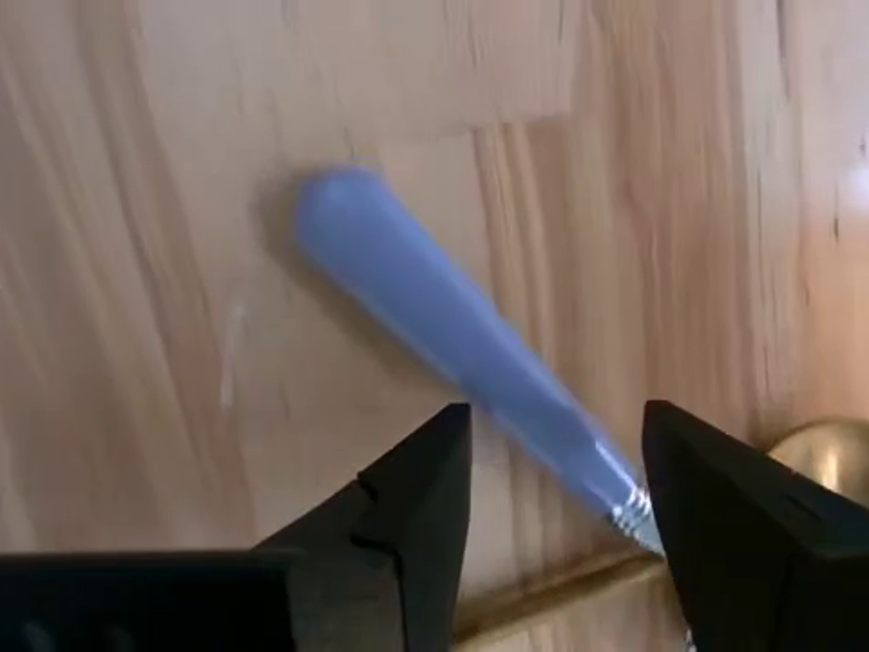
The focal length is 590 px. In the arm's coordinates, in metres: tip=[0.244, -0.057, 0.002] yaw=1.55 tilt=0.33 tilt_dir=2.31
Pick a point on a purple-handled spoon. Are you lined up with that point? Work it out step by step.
Purple-handled spoon: at (431, 317)
Where the gripper would land: (540, 406)
Offset right in the image ~ -0.022 m
Offset up in the image ~ 0.020 m
Image right, in the arm's axes = (cos(yaw), sin(yaw)) = (cos(1.55), sin(1.55)) = (0.021, 1.000)
Image up, in the arm's axes = (-sin(yaw), cos(yaw)) = (-1.000, 0.021)
Move = offset right * image right + offset up * image up = -0.022 * (0.021, 1.000) + 0.020 * (-1.000, 0.021) = (-0.020, -0.022) m
Target = tip + move = (0.244, -0.057) + (-0.020, -0.022) = (0.224, -0.079) m
Distance to move = sqrt((-0.020)**2 + (-0.022)**2) = 0.030 m
Lined up (within 0.02 m)? 0.030 >= 0.02, so no
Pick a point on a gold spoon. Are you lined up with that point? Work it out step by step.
Gold spoon: at (848, 460)
Where the gripper would land: (540, 406)
Offset right in the image ~ 0.083 m
Offset up in the image ~ -0.020 m
Image right, in the arm's axes = (cos(yaw), sin(yaw)) = (cos(1.55), sin(1.55)) = (0.021, 1.000)
Image up, in the arm's axes = (-sin(yaw), cos(yaw)) = (-1.000, 0.021)
Move = offset right * image right + offset up * image up = 0.083 * (0.021, 1.000) + (-0.020) * (-1.000, 0.021) = (0.022, 0.083) m
Target = tip + move = (0.244, -0.057) + (0.022, 0.083) = (0.266, 0.026) m
Distance to move = sqrt(0.022**2 + 0.083**2) = 0.086 m
Lined up (within 0.02 m)? 0.086 >= 0.02, so no
